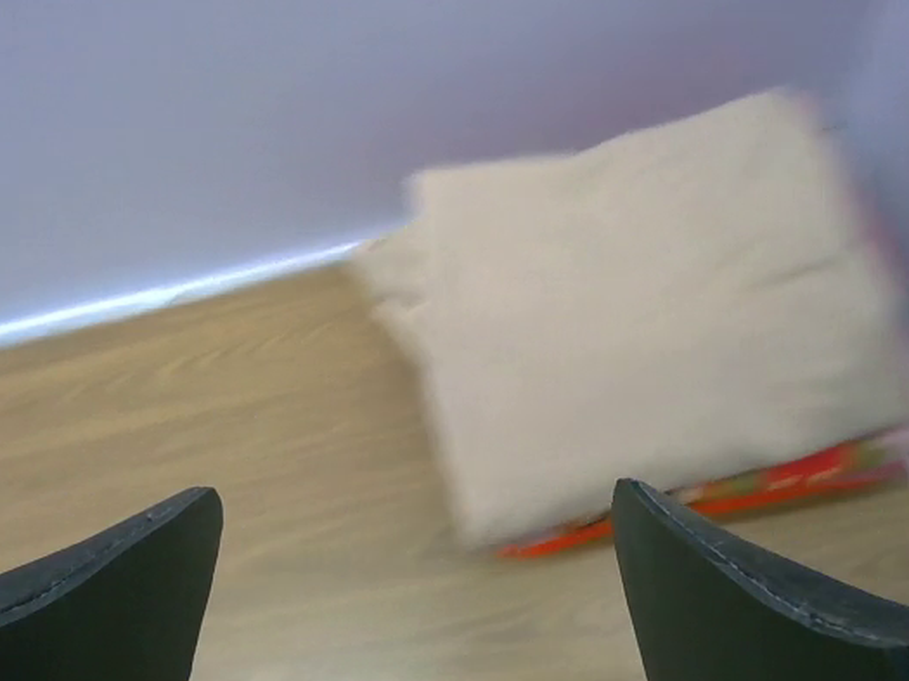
What's the distance from my viewpoint to the tan shirt, in centimetres?

36.9 cm

Tell me the width of the tan shirt in the real world. In centimetres, please.

24.5 cm

